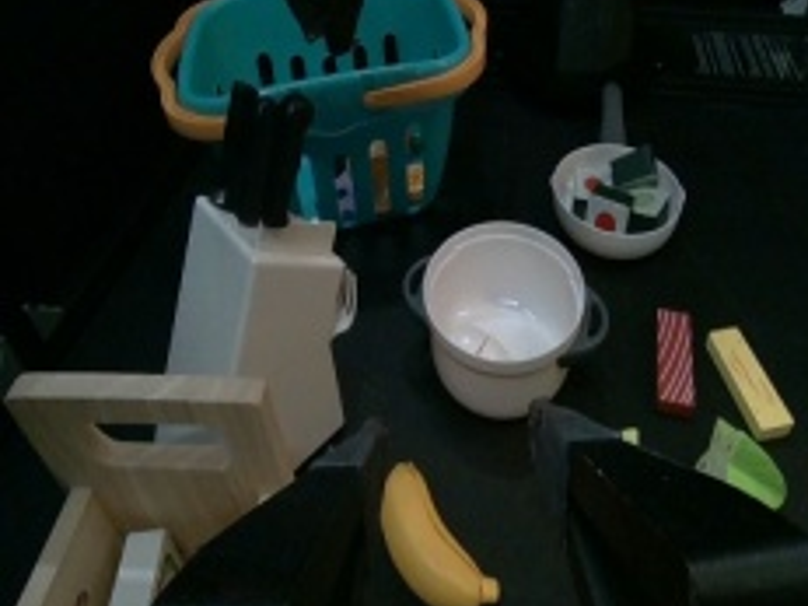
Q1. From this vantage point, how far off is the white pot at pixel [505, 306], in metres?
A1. The range from the camera to the white pot at pixel [505, 306] is 0.450 m.

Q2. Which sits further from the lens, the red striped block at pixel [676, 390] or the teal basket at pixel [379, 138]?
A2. Of the teal basket at pixel [379, 138] and the red striped block at pixel [676, 390], the one sitting further away is the teal basket.

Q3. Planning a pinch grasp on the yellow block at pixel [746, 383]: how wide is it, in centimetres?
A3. Side to side, the width of the yellow block at pixel [746, 383] is about 2.8 cm.

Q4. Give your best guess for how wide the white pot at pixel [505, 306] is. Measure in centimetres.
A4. The span of the white pot at pixel [505, 306] from edge to edge is 11.7 cm.

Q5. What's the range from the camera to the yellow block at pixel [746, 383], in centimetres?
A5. The camera sees the yellow block at pixel [746, 383] at a depth of 40.2 cm.

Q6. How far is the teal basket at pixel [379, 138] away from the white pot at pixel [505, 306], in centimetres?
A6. From the teal basket at pixel [379, 138] to the white pot at pixel [505, 306] it is 15.6 cm.

